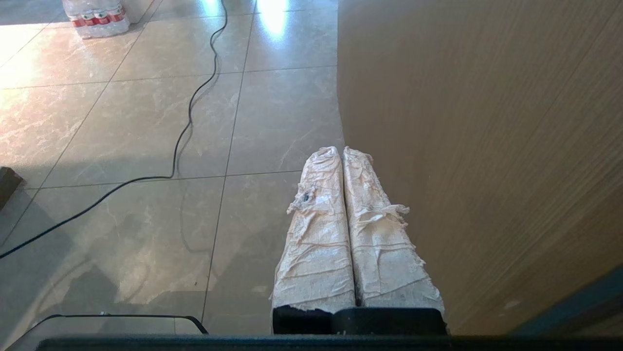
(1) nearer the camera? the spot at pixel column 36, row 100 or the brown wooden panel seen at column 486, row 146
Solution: brown wooden panel seen at column 486, row 146
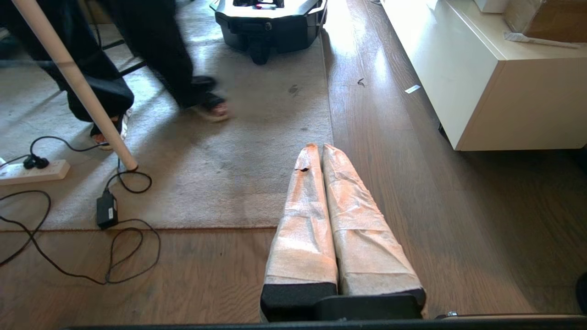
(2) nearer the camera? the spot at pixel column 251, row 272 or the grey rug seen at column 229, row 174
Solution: spot at pixel column 251, row 272
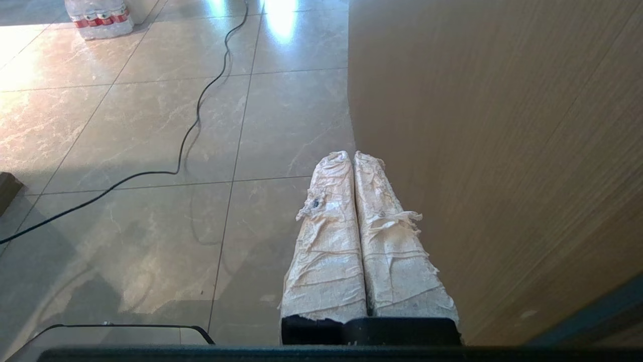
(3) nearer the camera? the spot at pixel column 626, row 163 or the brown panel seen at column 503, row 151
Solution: spot at pixel column 626, row 163
